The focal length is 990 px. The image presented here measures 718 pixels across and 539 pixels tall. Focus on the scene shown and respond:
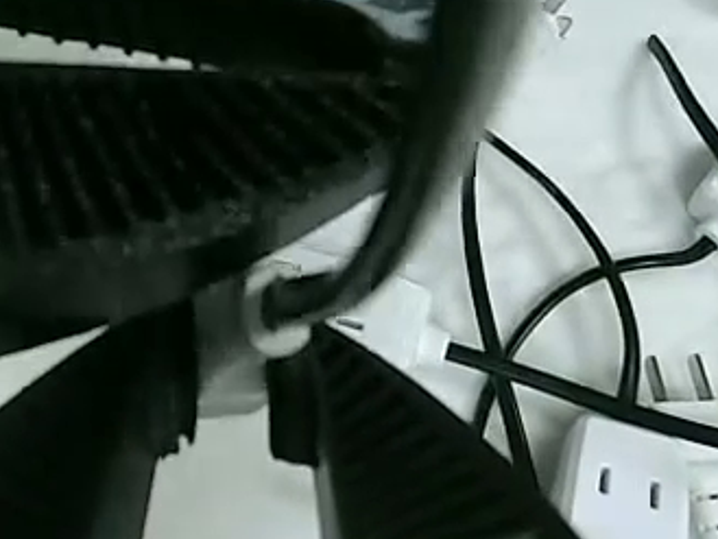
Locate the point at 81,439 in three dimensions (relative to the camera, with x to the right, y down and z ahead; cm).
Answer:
(-2.8, 1.7, 10.0)

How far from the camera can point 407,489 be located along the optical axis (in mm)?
96

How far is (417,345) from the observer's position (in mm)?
290

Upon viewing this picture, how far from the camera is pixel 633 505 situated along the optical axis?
0.901 feet

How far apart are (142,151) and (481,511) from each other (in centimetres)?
4.4

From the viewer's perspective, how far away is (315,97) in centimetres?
9.2

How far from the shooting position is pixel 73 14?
0.10 m

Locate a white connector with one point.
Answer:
[350, 313]

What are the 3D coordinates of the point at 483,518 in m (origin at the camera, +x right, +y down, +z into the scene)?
(0.011, 0.022, 0.092)

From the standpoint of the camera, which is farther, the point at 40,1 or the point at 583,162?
the point at 583,162

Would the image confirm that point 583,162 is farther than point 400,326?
Yes

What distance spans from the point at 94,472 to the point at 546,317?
22.0 centimetres

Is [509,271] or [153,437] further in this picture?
[509,271]

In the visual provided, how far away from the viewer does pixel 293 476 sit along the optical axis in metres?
0.27

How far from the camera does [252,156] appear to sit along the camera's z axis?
0.09 m

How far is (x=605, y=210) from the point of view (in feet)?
1.06

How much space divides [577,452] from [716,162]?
4.59 inches
